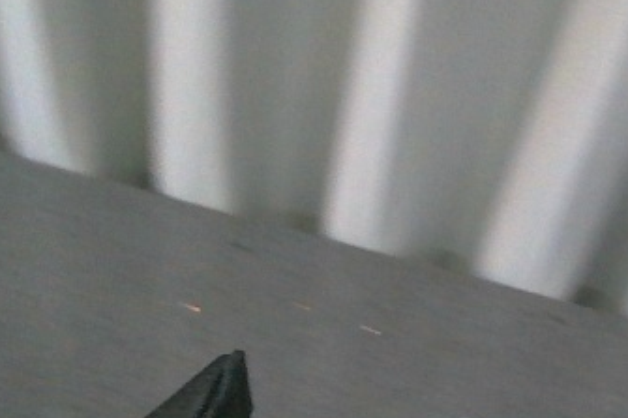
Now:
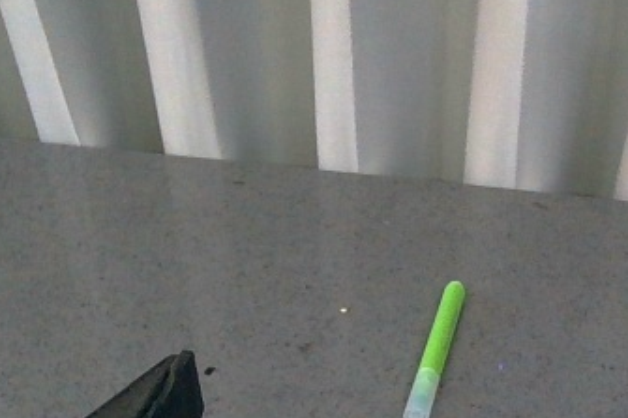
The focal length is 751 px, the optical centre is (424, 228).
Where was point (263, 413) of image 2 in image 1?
out of view
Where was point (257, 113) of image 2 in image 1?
[268, 165]
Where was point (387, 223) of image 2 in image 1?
[399, 323]
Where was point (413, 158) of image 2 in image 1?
[427, 238]
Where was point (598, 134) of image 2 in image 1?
[624, 249]
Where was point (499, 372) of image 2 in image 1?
out of view
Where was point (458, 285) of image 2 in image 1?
out of view
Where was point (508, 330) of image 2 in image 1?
out of view
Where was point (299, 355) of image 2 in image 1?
out of view
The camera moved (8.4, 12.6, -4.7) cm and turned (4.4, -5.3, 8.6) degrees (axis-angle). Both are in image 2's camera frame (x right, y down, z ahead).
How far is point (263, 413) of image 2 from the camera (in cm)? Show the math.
Match in image 1: out of view, so can't triangulate
Depth by eye ≈ 45.6 cm
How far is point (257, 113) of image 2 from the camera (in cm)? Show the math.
Match in image 1: (268, 165)
Lens distortion: small
Corrected for the turn = (268, 165) rotated by (-4.4, 5.3, -8.6) degrees = (336, 242)
Shift in y = 242 - 113 = 129 px
Pixels from centre = 242 - 228 = 14 px
Depth = (focal length * move down - pixels from centre * move ahead) / shift = (751 * 12.6 - 14 * (-4.7)) / 129 = (9462.6 - (-65.8)) / 129 = 9528.4 / 129 = 73.9 cm
